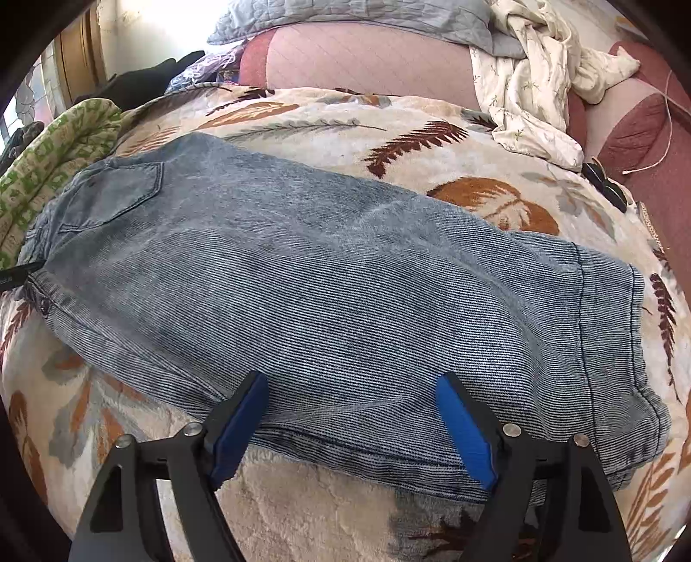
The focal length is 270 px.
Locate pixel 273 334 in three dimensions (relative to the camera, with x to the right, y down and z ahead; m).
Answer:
(-0.034, 0.013, 0.113)

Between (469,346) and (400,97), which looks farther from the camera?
(400,97)

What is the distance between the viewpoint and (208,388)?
0.322 ft

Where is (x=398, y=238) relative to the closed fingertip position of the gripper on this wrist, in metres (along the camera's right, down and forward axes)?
(0.026, -0.073, 0.013)

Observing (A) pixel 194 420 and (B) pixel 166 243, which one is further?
(B) pixel 166 243

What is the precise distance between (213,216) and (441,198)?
0.585ft

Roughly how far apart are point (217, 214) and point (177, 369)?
10.6 centimetres

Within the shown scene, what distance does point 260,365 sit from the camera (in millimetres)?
107

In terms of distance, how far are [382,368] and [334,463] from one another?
44 millimetres

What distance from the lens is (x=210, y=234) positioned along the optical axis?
0.14 meters

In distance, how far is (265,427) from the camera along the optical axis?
96mm

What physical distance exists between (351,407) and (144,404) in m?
0.11

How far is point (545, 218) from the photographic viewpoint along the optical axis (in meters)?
0.20

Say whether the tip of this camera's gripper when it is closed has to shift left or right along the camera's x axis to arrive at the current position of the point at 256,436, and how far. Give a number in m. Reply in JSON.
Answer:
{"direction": "left", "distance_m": 0.040}

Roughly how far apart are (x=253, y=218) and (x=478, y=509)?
19.9cm

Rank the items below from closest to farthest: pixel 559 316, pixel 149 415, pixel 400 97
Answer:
1. pixel 149 415
2. pixel 559 316
3. pixel 400 97

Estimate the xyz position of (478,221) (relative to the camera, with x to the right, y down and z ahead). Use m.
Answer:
(0.085, -0.055, 0.155)

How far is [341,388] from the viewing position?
0.341ft

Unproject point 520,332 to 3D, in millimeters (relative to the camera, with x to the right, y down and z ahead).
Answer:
(83, 13, 110)

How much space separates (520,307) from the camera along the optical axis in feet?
0.41

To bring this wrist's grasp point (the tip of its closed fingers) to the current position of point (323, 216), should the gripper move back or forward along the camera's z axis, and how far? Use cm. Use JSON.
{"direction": "forward", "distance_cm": 2.6}

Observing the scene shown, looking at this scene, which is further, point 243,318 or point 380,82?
point 380,82

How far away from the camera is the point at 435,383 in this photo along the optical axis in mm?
104

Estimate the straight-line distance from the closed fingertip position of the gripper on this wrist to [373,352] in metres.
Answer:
0.03

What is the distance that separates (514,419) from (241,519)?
123 mm

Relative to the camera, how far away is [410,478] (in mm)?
87

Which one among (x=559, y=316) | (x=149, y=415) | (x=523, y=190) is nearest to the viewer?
(x=149, y=415)
